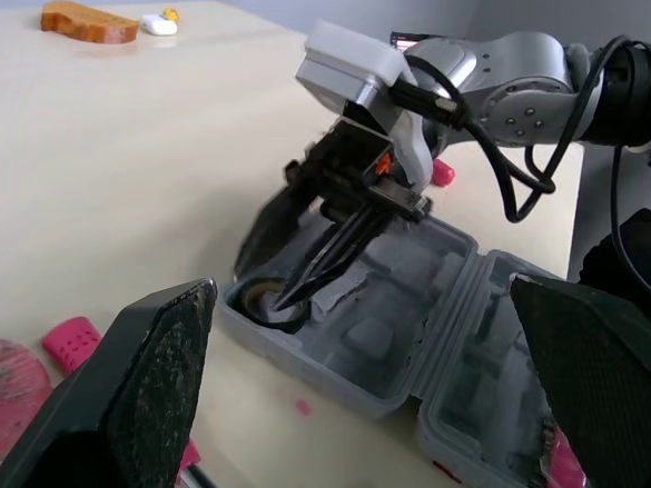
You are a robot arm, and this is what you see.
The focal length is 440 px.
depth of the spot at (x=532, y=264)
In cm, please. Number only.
34

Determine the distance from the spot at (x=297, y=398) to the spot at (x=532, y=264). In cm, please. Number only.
22

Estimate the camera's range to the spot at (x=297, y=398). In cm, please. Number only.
22

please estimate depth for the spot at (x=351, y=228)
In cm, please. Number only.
23

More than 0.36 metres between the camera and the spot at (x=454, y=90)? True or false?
false

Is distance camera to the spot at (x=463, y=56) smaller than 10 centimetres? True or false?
false

